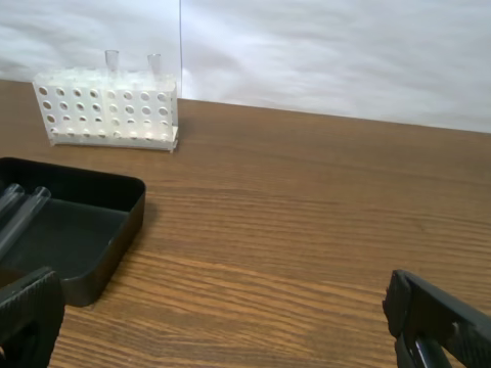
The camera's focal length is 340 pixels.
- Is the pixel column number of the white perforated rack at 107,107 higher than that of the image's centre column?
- no
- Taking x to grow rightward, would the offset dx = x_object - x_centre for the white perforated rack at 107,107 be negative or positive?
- negative
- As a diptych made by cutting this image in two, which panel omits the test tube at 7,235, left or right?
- right
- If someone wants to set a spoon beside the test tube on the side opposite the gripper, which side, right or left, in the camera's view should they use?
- left
